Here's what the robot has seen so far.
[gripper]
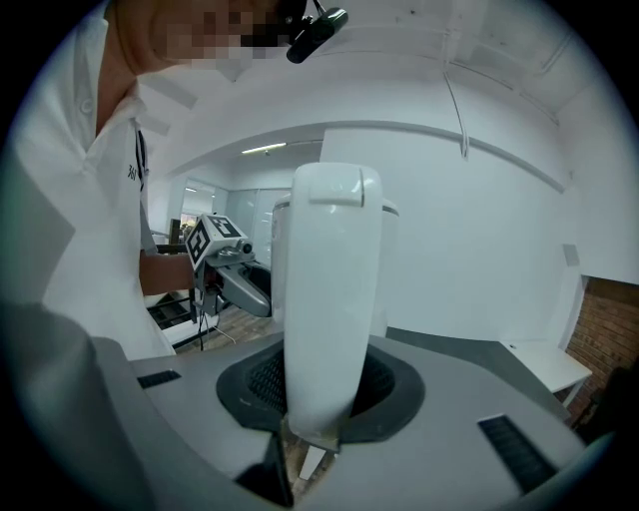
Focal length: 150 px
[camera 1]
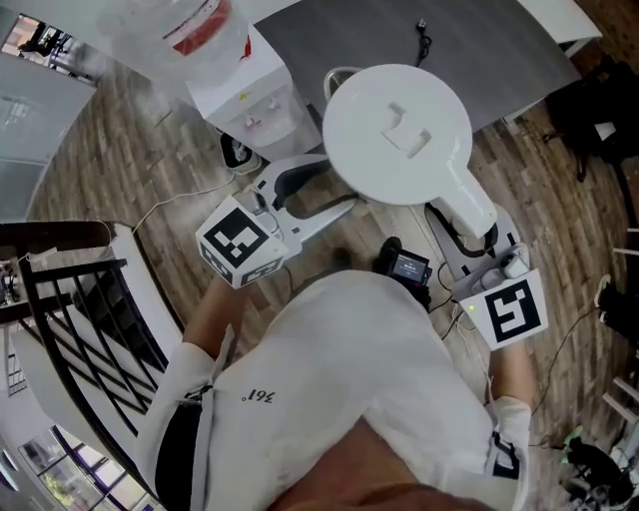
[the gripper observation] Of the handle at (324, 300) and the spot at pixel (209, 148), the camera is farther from the spot at pixel (209, 148).
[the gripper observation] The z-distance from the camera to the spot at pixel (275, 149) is 3056 mm.
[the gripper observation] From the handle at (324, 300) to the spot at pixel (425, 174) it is 1119 mm.
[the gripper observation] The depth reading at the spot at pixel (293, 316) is 65 mm.
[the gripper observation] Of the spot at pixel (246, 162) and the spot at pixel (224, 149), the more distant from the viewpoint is the spot at pixel (246, 162).
